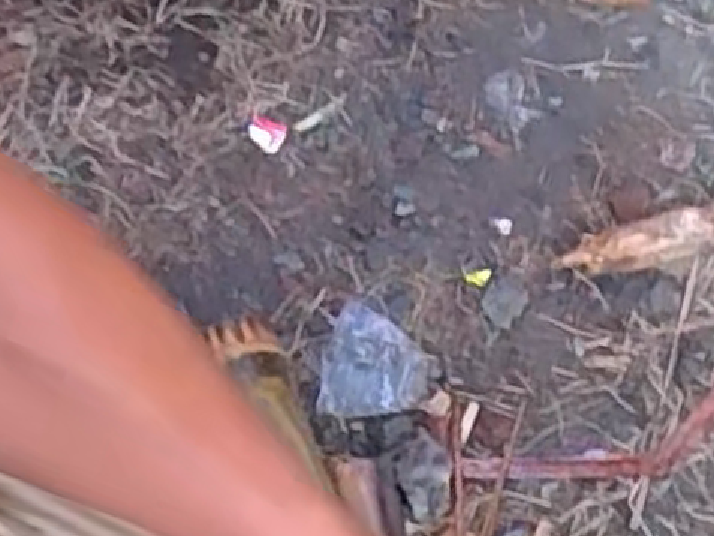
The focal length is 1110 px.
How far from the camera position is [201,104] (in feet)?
4.249

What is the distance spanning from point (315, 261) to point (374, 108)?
0.197m

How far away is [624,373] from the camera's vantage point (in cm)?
110.2

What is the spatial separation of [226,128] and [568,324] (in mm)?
444

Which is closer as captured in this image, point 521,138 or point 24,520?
point 24,520

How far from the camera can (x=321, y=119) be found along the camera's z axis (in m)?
1.276

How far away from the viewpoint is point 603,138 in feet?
4.031

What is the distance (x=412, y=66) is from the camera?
1.298 m

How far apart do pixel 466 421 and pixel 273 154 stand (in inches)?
14.91

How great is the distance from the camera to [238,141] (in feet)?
4.180

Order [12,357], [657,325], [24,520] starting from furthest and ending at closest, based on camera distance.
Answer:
[657,325], [24,520], [12,357]

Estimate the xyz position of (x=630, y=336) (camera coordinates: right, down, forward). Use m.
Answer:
(0.280, 0.069, 1.116)

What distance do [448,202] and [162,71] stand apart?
0.370 m

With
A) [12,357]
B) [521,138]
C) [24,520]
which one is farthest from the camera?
[521,138]

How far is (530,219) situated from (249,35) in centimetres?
40.1

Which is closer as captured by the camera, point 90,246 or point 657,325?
point 90,246

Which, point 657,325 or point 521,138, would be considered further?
point 521,138

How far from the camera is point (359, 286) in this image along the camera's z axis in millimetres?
1183

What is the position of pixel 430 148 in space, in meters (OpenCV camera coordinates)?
(0.082, -0.132, 1.242)

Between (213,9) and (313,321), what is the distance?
0.417 meters

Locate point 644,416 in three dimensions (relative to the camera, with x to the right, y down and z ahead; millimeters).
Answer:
(285, 148, 1078)

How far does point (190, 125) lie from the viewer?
129.2cm

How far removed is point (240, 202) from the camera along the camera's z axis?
1.243 metres
